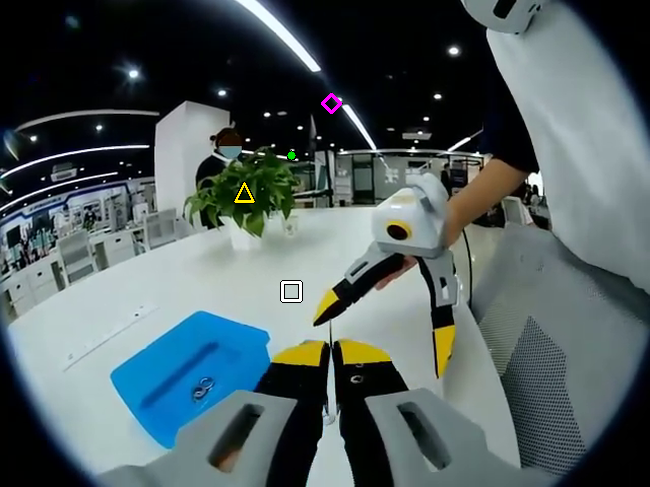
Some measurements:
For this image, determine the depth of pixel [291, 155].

17.7 feet

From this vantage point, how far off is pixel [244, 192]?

1.9 feet

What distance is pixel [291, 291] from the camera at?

1.4 feet

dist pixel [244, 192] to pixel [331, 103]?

13.7 feet

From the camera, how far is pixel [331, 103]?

12.1 feet

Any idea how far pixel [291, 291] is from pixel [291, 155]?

18.5 feet

